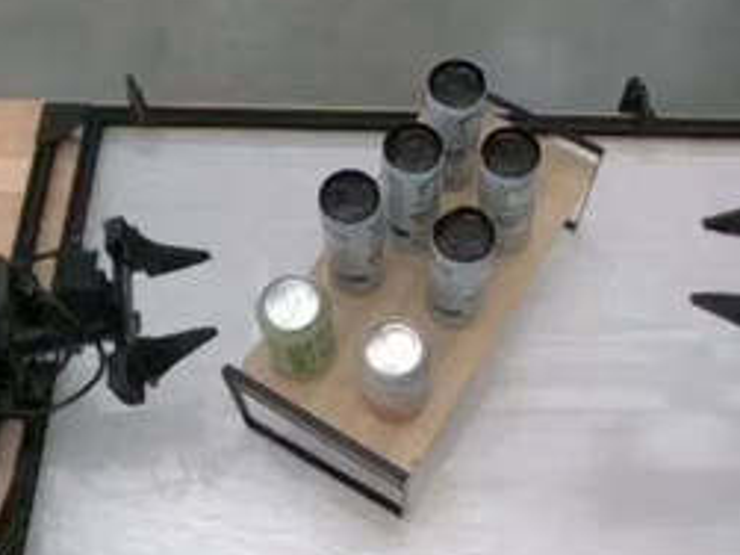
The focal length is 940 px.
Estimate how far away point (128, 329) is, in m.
0.88
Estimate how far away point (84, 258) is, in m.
0.83
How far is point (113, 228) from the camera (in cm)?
90.7
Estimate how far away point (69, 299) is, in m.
0.82
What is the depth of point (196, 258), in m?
0.92
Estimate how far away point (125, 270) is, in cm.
91.4
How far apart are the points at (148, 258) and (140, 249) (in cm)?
1.6
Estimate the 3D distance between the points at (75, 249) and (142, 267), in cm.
9.8
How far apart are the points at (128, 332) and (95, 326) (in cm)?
3.2
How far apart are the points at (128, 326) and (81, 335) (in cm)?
4.3
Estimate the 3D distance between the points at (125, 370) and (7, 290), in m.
0.12
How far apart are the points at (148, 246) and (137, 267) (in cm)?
3.3
